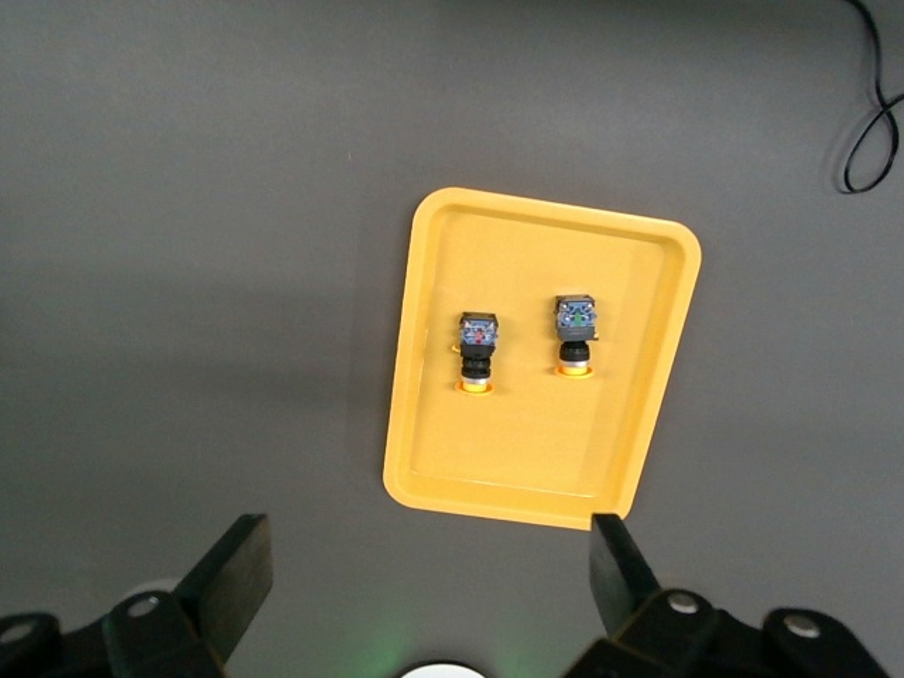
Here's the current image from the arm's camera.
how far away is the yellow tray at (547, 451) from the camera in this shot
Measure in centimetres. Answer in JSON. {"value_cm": 58.9}
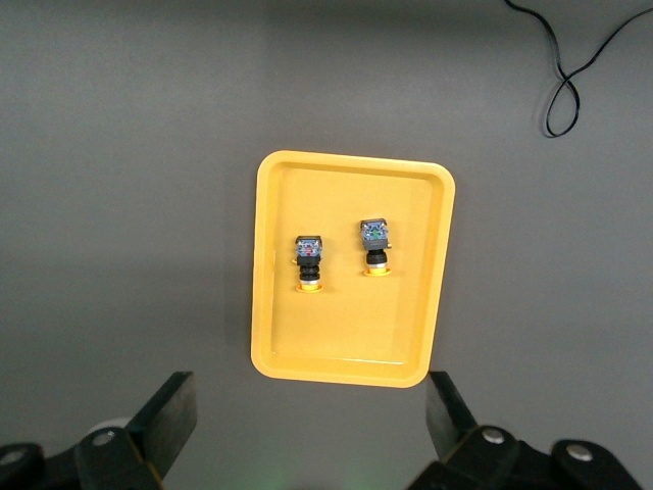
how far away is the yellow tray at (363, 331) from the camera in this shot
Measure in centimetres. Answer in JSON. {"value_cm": 60.2}
